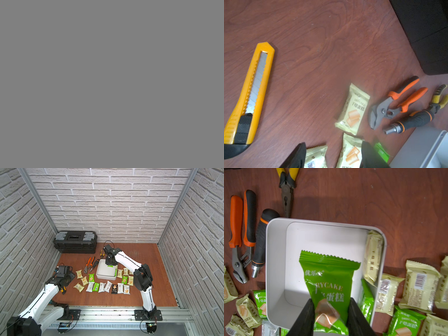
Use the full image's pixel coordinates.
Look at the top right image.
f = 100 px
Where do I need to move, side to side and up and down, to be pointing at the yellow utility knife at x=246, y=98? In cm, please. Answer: 12.1 cm to the left, 1.7 cm up
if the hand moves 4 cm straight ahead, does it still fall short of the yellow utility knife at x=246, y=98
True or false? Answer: true
